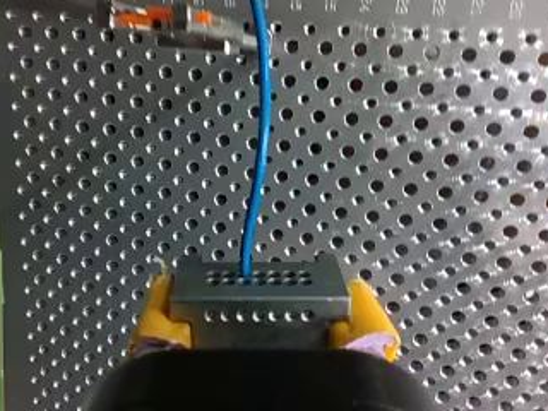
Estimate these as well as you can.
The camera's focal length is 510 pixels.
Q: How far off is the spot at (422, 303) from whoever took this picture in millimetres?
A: 337 millimetres.
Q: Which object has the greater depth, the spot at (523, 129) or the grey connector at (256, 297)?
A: The spot at (523, 129).
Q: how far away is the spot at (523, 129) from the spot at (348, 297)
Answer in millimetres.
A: 224 millimetres.
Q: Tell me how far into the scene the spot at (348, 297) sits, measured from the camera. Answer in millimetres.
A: 127 millimetres.
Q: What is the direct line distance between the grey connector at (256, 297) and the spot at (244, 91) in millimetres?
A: 225 millimetres.
